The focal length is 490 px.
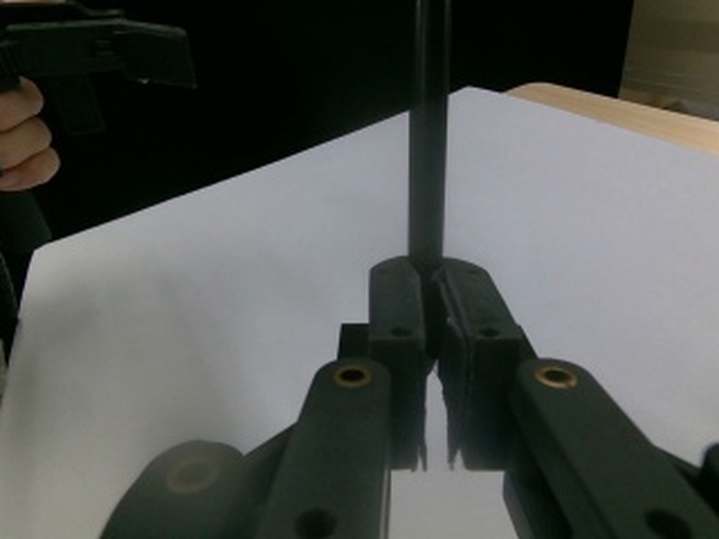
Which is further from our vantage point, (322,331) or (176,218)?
(176,218)

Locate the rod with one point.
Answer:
(428, 135)

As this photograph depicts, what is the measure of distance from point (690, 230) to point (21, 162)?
1.219 ft

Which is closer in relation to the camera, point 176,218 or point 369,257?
point 369,257

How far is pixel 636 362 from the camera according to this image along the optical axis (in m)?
0.223

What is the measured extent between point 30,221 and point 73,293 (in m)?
0.124

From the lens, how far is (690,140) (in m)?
0.411

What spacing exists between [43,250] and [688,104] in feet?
5.360

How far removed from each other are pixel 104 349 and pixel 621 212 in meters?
0.350

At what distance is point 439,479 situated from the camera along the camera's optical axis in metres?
0.201

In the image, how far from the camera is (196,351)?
300 millimetres

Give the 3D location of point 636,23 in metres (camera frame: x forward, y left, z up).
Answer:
(1.407, -0.829, 0.735)

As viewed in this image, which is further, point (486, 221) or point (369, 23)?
point (369, 23)

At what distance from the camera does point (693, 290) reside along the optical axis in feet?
0.818

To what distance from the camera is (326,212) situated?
401 millimetres

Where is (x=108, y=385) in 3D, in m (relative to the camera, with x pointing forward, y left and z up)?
(0.293, 0.147, -0.068)

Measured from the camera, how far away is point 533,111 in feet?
1.566

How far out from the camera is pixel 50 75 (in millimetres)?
220
